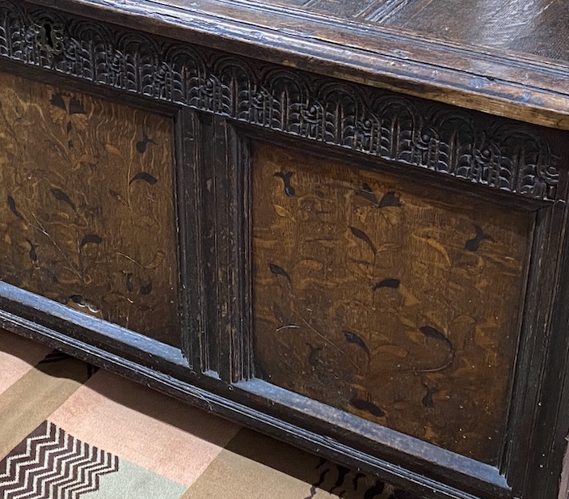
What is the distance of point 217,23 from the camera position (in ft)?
4.40

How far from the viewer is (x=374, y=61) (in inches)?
49.6

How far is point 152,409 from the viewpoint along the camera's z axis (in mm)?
1881

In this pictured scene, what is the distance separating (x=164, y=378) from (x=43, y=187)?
0.35 m

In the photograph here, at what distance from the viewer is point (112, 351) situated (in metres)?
1.77

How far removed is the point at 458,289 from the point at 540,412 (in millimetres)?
187

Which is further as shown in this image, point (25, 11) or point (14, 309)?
point (14, 309)

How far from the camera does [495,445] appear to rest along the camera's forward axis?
1.50m

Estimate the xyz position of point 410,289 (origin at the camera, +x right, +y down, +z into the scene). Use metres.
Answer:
(0.16, 0.05, 1.44)

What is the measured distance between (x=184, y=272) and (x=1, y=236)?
377 mm

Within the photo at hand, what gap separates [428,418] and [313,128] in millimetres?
440

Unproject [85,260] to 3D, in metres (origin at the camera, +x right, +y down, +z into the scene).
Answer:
(-0.31, 0.02, 1.72)

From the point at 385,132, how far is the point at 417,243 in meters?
0.16

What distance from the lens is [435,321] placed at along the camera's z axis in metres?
1.44

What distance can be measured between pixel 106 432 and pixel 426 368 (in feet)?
2.00

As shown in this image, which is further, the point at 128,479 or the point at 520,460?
the point at 128,479

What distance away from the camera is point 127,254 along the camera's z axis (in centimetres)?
167

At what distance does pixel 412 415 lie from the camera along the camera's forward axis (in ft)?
5.05

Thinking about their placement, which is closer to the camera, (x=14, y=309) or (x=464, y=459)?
(x=464, y=459)

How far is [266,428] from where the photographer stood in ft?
5.49

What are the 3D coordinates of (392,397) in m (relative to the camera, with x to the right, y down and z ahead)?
(0.15, 0.20, 1.54)
